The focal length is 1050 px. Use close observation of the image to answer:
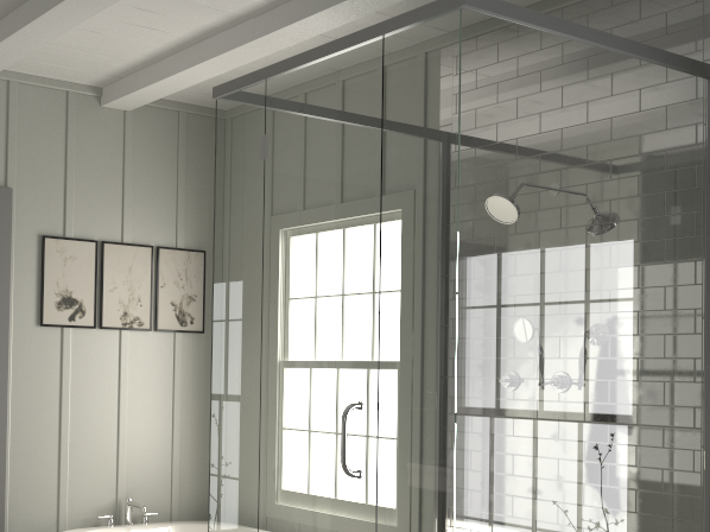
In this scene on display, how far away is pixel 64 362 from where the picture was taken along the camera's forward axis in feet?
17.0

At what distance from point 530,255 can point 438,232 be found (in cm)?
31

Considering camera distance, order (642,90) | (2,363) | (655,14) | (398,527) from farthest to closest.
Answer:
(2,363) → (655,14) → (642,90) → (398,527)

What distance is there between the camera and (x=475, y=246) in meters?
2.99

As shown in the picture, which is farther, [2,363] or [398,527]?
[2,363]

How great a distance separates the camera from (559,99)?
3272mm

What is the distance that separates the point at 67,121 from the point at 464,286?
3061mm

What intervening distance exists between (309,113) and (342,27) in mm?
1240

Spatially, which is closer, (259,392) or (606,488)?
(606,488)

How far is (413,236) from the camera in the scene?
3083 mm

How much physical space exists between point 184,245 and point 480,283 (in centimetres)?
303

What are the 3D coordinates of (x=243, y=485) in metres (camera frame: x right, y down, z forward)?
(-0.38, 0.76, 3.61)

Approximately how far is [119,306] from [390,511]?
276 cm

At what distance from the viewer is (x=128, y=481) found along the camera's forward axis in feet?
17.7

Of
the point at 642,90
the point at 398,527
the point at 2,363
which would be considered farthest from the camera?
the point at 2,363

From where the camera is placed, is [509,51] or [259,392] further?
[259,392]

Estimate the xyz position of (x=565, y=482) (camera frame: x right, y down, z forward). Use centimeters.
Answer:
(62, 64, 319)

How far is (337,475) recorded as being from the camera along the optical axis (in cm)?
324

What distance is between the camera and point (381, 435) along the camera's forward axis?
311 cm

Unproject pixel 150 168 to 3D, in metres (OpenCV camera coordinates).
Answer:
(-1.10, -0.53, 5.63)

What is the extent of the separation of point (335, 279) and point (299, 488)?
689mm

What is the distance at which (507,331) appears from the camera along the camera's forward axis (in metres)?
3.06

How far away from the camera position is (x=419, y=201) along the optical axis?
10.1ft
